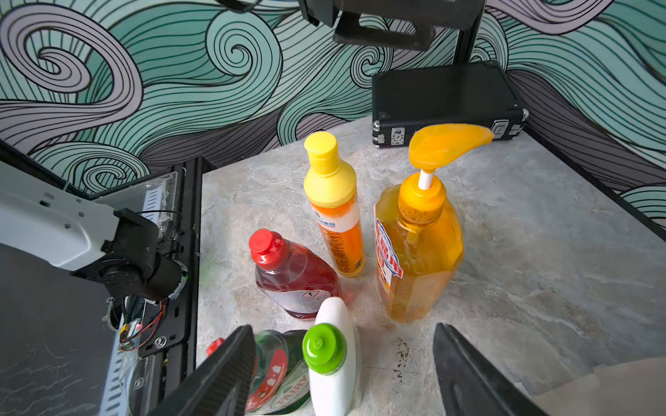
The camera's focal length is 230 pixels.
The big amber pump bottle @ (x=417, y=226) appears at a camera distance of 185 millimetres.
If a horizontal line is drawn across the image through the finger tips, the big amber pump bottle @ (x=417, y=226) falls above it.
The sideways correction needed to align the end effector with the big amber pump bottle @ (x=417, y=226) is 60 millimetres right.
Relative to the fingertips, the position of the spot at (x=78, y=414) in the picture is lower.
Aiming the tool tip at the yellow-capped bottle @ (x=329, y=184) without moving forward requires 10 millimetres left and 8 millimetres up.
